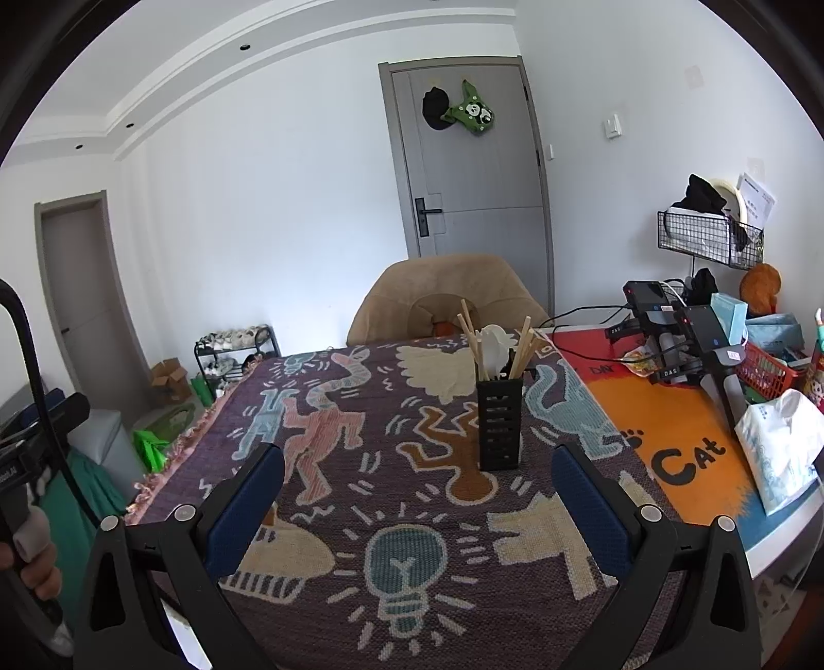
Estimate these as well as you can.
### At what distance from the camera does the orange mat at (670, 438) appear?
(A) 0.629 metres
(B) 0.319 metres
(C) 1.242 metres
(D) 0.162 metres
B

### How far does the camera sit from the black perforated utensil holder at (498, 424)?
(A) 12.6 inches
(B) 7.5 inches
A

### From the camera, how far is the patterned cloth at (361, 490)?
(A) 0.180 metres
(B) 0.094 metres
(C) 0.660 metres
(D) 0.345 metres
D

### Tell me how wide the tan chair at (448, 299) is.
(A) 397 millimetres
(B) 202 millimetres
B

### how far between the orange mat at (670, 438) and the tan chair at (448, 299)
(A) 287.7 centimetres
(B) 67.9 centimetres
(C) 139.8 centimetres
B

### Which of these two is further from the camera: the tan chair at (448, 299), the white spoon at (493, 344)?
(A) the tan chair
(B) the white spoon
A

